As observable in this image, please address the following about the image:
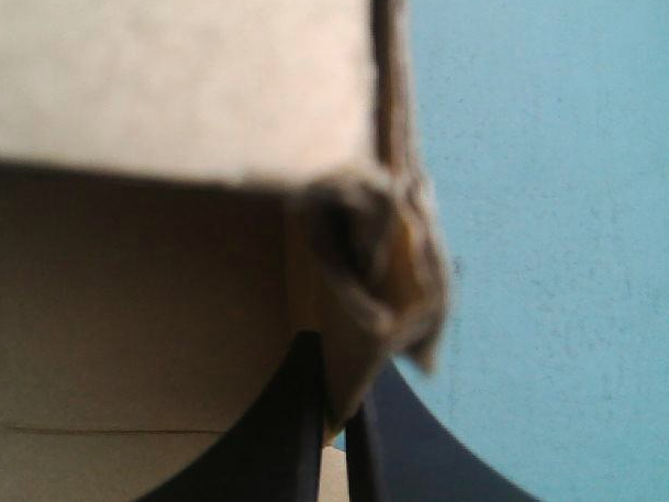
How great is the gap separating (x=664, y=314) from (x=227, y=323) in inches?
8.21

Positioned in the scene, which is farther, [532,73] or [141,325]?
[532,73]

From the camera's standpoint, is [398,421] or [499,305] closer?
[398,421]

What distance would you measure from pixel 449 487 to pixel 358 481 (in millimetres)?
25

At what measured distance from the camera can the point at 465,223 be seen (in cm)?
26.9

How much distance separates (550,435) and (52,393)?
19.9 centimetres

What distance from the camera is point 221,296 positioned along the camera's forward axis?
0.196 m

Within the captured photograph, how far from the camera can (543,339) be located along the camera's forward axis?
254 mm

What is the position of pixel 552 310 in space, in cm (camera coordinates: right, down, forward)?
(10.2, 2.8, 26.0)

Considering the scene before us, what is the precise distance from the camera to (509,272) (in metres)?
0.264

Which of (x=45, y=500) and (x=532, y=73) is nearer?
(x=45, y=500)

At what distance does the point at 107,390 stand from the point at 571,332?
0.201 m

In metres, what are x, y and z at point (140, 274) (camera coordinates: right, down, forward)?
(-0.069, 0.008, 0.194)

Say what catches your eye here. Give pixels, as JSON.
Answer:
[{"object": "board", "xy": [178, 77]}]

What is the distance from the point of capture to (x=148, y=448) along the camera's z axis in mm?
196

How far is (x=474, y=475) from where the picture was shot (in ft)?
0.230

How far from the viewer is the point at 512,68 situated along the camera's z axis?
0.306 meters

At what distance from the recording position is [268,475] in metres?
0.069
